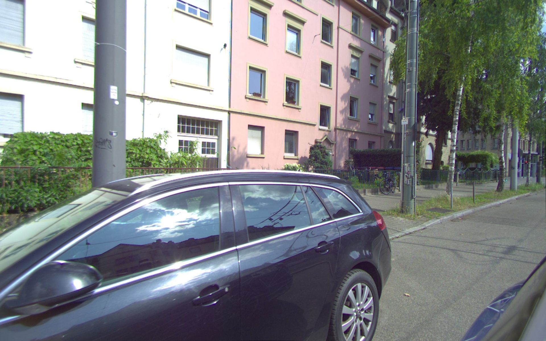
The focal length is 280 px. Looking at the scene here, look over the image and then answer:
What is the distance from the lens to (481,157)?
2928 centimetres

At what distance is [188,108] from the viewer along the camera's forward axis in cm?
1364

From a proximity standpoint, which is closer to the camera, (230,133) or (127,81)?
(127,81)

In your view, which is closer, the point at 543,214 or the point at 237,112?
the point at 543,214

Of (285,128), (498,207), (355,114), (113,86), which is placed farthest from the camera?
(355,114)

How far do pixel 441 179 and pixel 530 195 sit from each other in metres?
6.49

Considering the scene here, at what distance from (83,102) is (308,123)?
41.8ft

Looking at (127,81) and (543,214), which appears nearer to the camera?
(127,81)

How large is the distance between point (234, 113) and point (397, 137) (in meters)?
18.5

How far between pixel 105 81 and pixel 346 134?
20.4 meters

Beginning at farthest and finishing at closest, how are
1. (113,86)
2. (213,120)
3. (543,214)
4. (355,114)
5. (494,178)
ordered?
(494,178)
(355,114)
(213,120)
(543,214)
(113,86)

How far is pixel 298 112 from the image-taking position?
1847cm

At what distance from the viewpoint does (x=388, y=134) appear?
2598cm

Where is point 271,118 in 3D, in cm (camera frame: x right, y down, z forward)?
(11, -280, 1701)

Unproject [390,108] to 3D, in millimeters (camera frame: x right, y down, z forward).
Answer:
(11256, -5228, 26234)

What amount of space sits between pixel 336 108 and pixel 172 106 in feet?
41.2

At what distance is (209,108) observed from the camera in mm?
14342

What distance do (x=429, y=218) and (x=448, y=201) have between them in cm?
371

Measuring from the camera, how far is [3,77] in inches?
372

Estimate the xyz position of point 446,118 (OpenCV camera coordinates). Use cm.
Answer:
(1338, -353, 2131)

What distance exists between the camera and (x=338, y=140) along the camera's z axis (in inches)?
833

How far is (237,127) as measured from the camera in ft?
50.8

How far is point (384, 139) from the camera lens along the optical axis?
2555 cm
